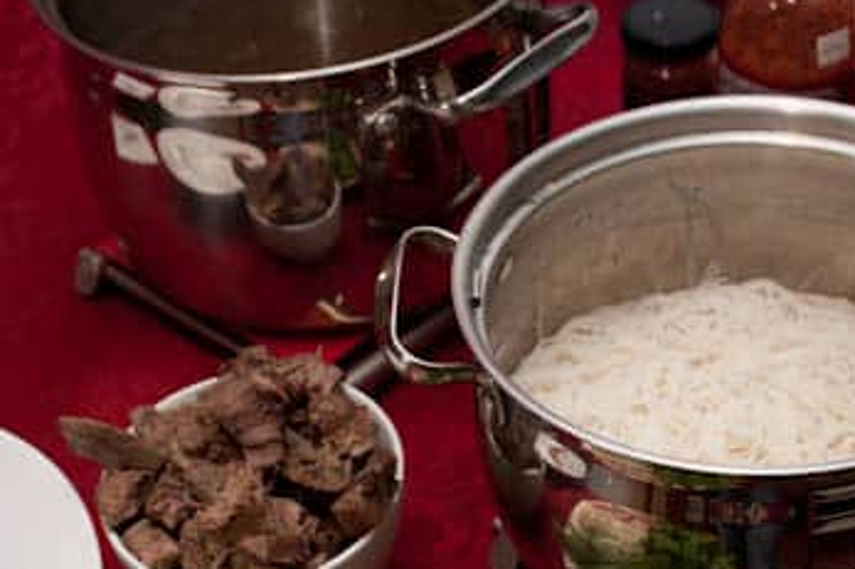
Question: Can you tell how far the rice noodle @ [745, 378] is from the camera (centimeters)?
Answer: about 113.2 cm

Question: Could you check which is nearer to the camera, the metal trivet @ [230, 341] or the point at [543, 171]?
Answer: the point at [543, 171]

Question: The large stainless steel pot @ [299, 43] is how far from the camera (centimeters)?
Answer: about 132.1 cm

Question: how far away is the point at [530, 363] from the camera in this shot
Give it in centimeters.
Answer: about 116.8 cm

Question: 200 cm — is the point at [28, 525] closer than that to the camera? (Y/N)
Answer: Y

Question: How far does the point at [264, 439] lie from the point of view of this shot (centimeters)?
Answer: about 109.9 cm

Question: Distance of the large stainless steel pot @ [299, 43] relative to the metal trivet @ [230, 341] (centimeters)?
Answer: about 17.2 cm

